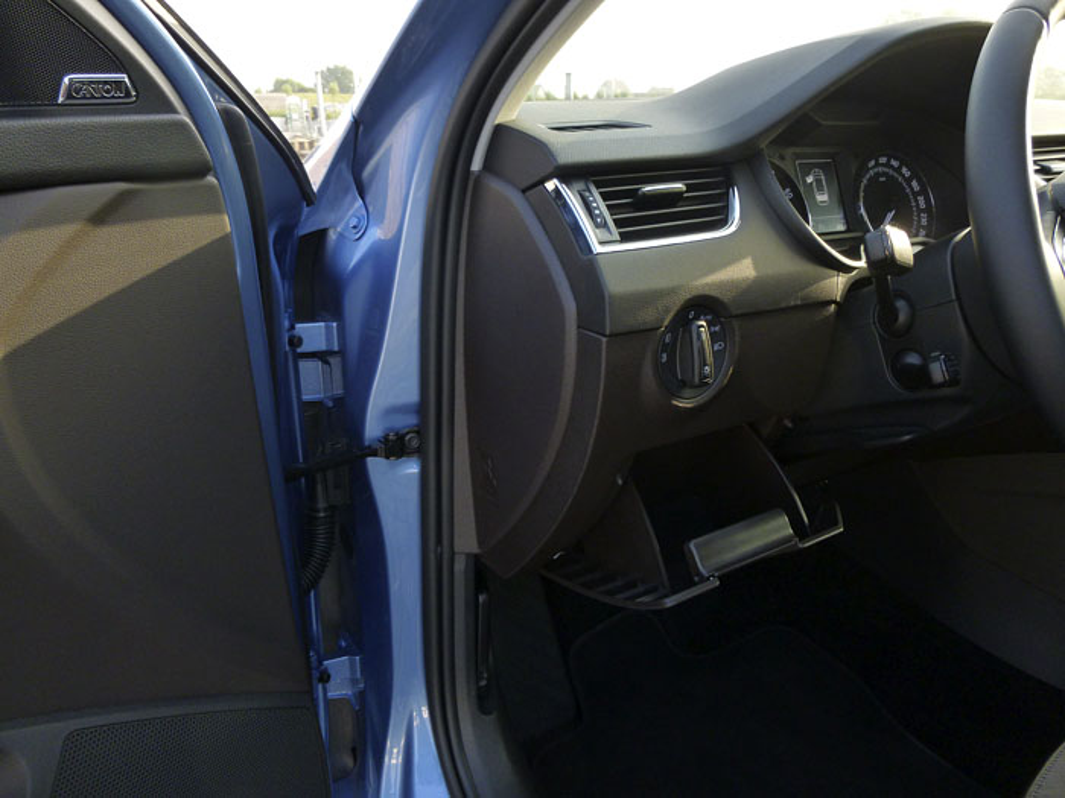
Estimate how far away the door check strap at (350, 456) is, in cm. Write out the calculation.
Opposite edges: (286, 471), (421, 441)
True size ≈ 13.3 cm
Size in the image = sqrt((421 - 286)^2 + (471 - 441)^2) = 138 px
Focal length ≈ 770 px
Depth = focal length * true size / size in the image = 770 * 13.3 / 138 = 74.2 cm
